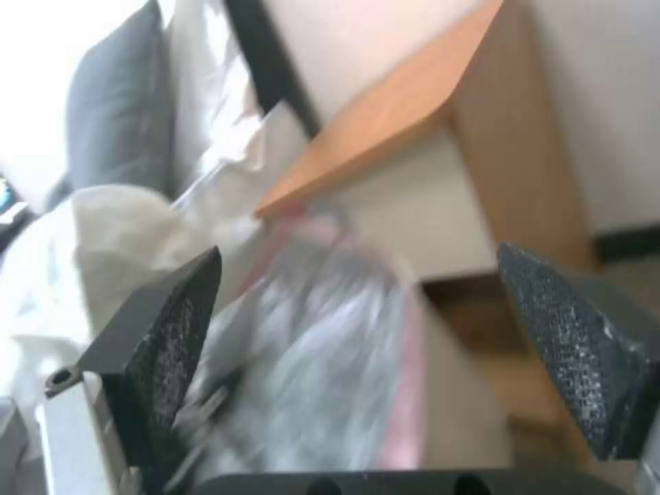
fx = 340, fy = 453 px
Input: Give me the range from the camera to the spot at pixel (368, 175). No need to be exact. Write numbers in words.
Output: Forty-two centimetres.
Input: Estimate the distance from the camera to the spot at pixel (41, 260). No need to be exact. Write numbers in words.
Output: Thirty-eight centimetres.
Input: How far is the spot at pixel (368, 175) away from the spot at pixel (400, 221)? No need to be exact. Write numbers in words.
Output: Six centimetres.
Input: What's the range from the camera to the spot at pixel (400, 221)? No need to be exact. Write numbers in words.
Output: Forty-three centimetres.
